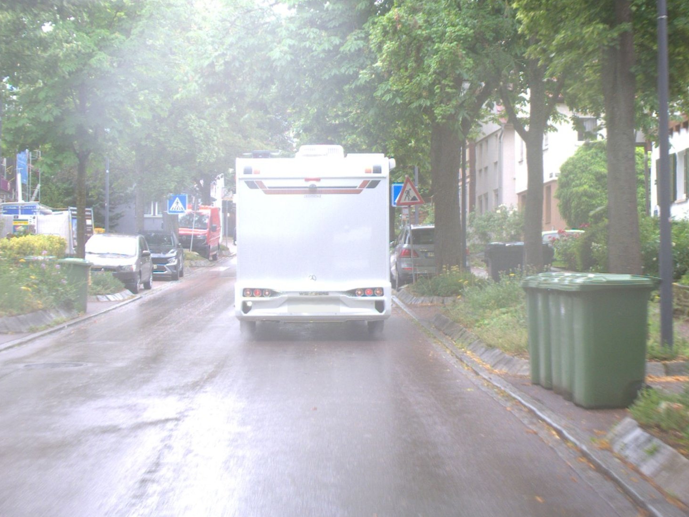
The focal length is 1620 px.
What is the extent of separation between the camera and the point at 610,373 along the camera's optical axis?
42.4 feet

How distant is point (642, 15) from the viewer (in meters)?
17.4

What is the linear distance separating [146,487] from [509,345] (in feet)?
31.0

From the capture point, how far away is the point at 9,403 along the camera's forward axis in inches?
579

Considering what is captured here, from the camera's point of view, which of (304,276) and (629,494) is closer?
(629,494)

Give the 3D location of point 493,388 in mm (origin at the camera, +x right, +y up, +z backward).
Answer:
(1476, -1279, -16090)

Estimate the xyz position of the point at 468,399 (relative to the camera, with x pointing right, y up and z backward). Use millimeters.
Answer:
(1101, -1252, -14472)

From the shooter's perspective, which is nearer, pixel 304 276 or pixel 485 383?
pixel 485 383

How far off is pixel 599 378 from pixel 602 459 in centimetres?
266

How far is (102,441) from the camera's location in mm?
12014

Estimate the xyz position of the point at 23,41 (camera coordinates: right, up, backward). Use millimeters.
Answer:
(-5411, 3623, -27319)

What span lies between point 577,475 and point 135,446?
342 centimetres

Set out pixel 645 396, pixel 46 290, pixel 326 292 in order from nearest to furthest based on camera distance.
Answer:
1. pixel 645 396
2. pixel 326 292
3. pixel 46 290

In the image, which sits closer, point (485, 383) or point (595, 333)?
point (595, 333)

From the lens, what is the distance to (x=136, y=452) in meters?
11.4

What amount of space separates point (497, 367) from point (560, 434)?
6.40 metres

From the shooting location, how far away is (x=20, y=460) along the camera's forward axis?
35.5 ft

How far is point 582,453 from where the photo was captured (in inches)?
428

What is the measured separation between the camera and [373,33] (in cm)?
3265

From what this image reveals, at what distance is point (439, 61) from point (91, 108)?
13605 mm

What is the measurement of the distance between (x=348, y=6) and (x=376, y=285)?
38.4ft

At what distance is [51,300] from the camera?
27.1 meters

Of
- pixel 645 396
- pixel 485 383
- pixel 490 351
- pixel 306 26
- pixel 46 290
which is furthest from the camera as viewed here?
pixel 306 26
